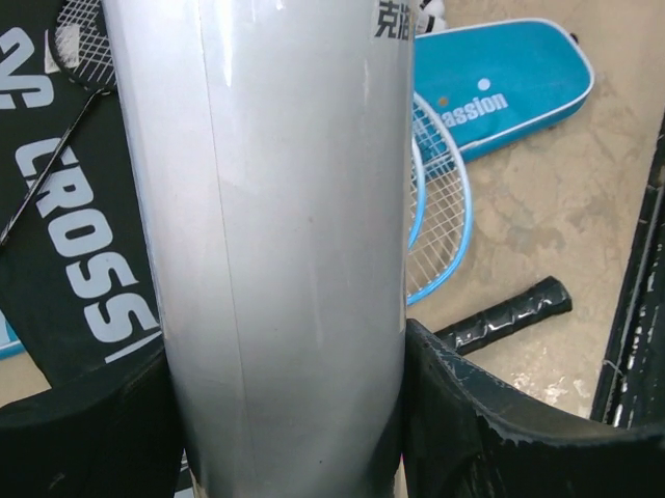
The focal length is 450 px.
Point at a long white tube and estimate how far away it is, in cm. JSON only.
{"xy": [264, 82], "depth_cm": 6.9}
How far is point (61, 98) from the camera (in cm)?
42.0
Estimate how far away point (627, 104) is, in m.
0.41
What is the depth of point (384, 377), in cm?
9.8
